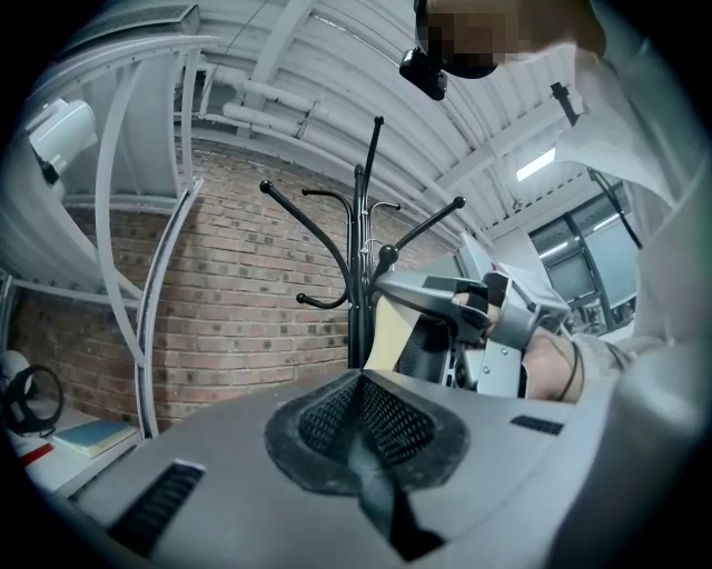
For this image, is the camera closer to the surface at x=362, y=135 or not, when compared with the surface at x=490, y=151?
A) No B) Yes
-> B
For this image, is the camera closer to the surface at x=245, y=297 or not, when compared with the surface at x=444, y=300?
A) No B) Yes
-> A
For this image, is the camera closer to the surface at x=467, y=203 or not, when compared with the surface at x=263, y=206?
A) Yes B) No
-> B
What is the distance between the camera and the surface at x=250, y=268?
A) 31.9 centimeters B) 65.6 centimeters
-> B
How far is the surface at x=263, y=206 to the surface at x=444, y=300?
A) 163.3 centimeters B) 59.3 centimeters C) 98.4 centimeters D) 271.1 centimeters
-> C
